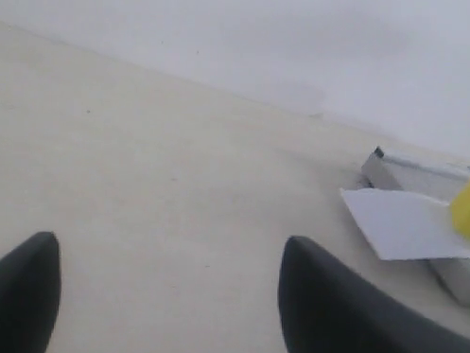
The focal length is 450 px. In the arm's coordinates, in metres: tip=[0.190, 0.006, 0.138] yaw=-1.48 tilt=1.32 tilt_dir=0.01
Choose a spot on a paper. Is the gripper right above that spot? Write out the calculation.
Paper: pixel (405, 224)
Going straight down, the gripper lands: below the picture
Error right in the picture ≈ 0.313 m
Error up in the picture ≈ 0.272 m
Picture right, in the arm's axes = (cos(yaw), sin(yaw)) = (cos(-1.48), sin(-1.48)) = (0.091, -0.996)
Picture up, in the arm's axes = (-sin(yaw), cos(yaw)) = (0.996, 0.091)
Move = error right × picture right + error up × picture up = 0.313 × (0.091, -0.996) + 0.272 × (0.996, 0.091) = (0.299, -0.287) m
New position = tip + move = (0.190, 0.006) + (0.299, -0.287) = (0.489, -0.281) m
Length of the move = √(0.299² + (-0.287)²) = 0.414 m
Lined up (within 0.02 m)? 0.414 ≥ 0.02, so no
